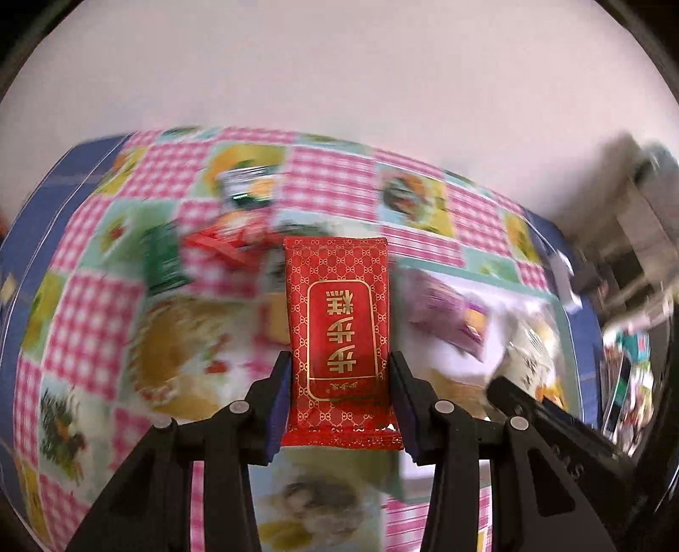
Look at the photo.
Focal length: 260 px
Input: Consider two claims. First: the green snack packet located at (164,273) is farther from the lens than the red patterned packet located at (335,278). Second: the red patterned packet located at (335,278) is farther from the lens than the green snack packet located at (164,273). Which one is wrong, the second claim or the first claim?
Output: the second claim
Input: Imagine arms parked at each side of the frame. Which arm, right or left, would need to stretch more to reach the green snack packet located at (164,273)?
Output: right
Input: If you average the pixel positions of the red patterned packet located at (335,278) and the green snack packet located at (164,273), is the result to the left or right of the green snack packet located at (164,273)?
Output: right
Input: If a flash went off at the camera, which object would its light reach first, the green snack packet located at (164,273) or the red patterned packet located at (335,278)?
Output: the red patterned packet
